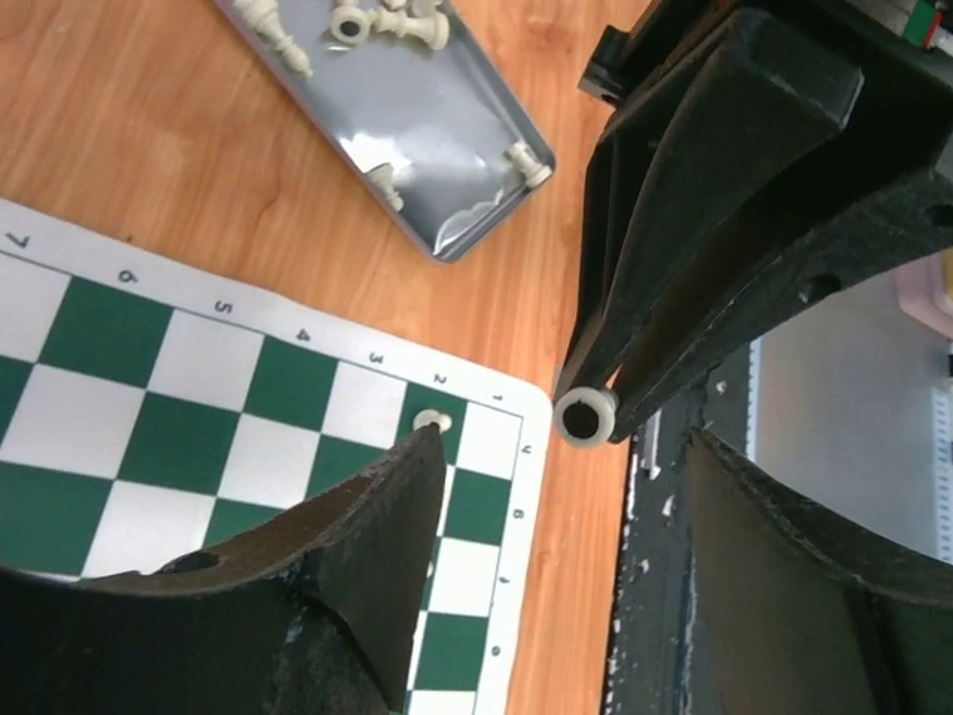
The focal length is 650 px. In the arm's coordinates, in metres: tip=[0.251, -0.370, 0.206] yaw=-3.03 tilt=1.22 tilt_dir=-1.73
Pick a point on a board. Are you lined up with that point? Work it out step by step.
Board: pixel (157, 402)
Going straight down, the gripper lands at: (316, 477)
Error right in the image ≈ -0.069 m
Error up in the image ≈ 0.026 m
Image right, in the arm's axes = (cos(yaw), sin(yaw)) = (cos(-3.03), sin(-3.03)) = (-0.994, -0.111)
Image up, in the arm's axes = (-sin(yaw), cos(yaw)) = (0.111, -0.994)
Move = error right × image right + error up × image up = -0.069 × (-0.994, -0.111) + 0.026 × (0.111, -0.994) = (0.071, -0.018) m
New position = tip + move = (0.251, -0.370) + (0.071, -0.018) = (0.322, -0.388) m
Length of the move = √(0.071² + (-0.018)²) = 0.073 m
Lined up (within 0.02 m)? 0.073 ≥ 0.02, so no
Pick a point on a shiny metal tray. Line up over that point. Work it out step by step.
Shiny metal tray: pixel (411, 105)
Going straight down, the gripper lands at: (316, 477)
Error right in the image ≈ 0.028 m
Error up in the image ≈ 0.208 m
Image right, in the arm's axes = (cos(yaw), sin(yaw)) = (cos(-3.03), sin(-3.03)) = (-0.994, -0.111)
Image up, in the arm's axes = (-sin(yaw), cos(yaw)) = (0.111, -0.994)
Move = error right × image right + error up × image up = 0.028 × (-0.994, -0.111) + 0.208 × (0.111, -0.994) = (-0.005, -0.210) m
New position = tip + move = (0.251, -0.370) + (-0.005, -0.210) = (0.246, -0.580) m
Length of the move = √((-0.005)² + (-0.210)²) = 0.210 m
Lined up to begin with (within 0.02 m)? 0.210 ≥ 0.02, so no
